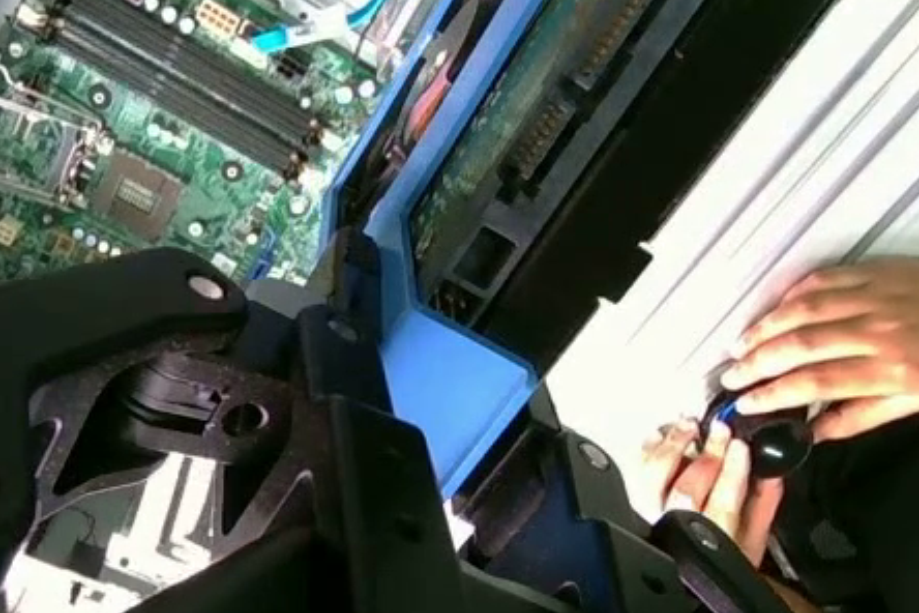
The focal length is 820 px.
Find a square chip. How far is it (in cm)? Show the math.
Pixel: (139, 193)
Edges: (103, 176), (172, 215)
Span in pixels = sqrt((172 - 103)^2 + (215 - 176)^2) = 79 px
Real span: about 4.0 cm
Distance from the camera = focal length * real span / span in pixels = 820 * 4.0 / 79 = 41.5 cm
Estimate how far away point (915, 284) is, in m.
0.464
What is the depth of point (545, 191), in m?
0.123
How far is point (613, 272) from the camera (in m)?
0.125
